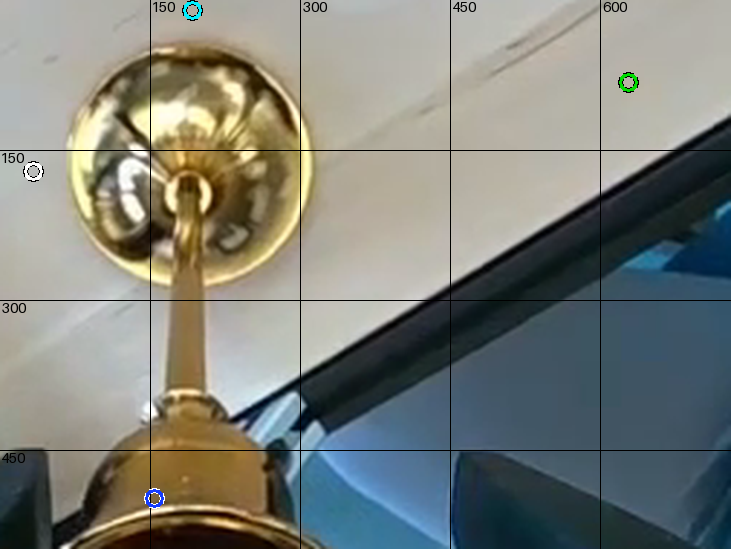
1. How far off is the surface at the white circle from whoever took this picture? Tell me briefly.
The depth is 25.4 cm.
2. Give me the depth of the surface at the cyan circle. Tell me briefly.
The camera is 24.8 cm from the surface at the cyan circle.
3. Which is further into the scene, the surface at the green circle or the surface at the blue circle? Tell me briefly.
The surface at the green circle is the more distant one.
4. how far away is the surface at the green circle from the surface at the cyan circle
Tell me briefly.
It's about 11.9 cm.
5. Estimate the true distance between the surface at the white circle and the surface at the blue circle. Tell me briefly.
I get 19.4 cm.
